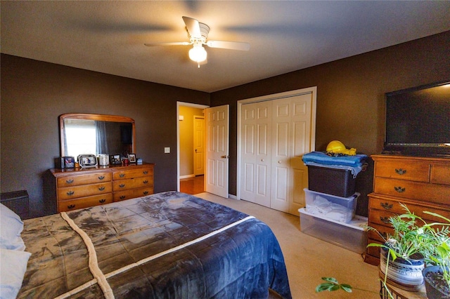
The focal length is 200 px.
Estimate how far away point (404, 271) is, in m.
0.844
